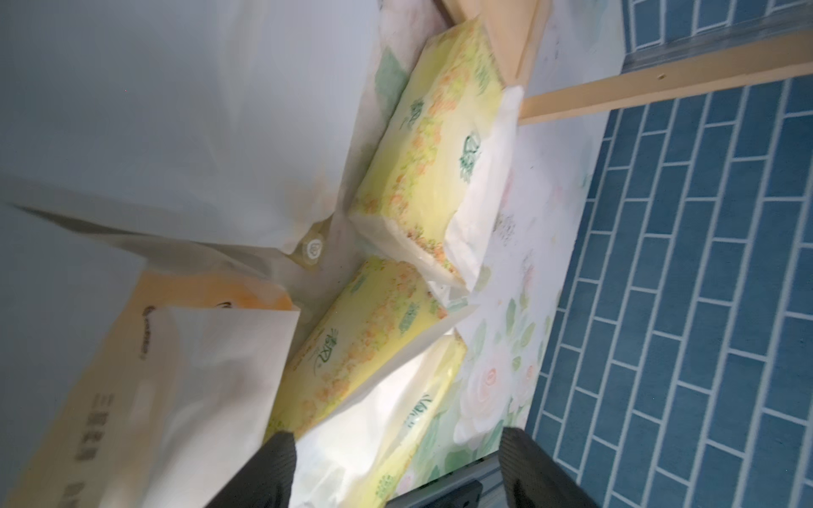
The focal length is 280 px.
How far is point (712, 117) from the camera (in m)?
0.483
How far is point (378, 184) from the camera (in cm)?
15.4
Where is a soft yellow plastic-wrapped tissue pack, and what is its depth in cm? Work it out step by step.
Position in the image: (413, 187)
Opposite edges: (401, 259), (456, 26)
Size in pixels = sqrt((456 - 401)**2 + (259 - 26)**2) = 239 px
True size ~ 13.5 cm
Distance = focal length * true size / size in pixels = 280 * 13.5 / 239 = 15.8 cm
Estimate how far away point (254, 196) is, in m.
0.088
